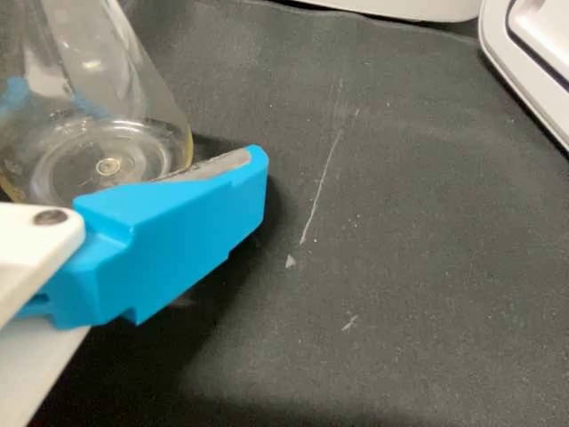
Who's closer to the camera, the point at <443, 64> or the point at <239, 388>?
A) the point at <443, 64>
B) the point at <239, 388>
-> B
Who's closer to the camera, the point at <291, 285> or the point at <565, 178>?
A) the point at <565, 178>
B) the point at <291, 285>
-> B
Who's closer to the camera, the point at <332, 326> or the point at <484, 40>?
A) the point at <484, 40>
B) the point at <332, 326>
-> B
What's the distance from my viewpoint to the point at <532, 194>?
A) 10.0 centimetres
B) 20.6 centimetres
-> B
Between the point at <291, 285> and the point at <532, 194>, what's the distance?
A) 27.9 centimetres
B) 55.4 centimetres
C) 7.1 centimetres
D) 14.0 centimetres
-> D
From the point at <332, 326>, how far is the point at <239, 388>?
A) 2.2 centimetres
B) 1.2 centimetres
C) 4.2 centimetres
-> C
